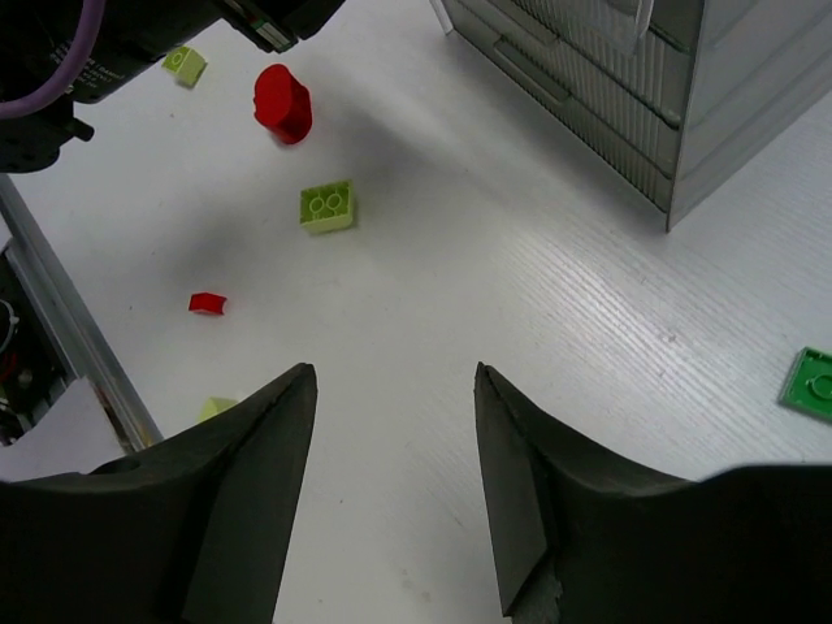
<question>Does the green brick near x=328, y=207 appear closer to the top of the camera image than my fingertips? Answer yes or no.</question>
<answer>Yes</answer>
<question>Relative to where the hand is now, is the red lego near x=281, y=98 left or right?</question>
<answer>left</answer>
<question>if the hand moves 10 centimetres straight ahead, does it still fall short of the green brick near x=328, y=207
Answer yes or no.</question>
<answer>Yes</answer>
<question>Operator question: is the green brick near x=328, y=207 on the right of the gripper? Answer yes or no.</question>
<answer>No</answer>
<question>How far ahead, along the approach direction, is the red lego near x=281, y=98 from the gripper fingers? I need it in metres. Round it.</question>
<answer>0.34</answer>
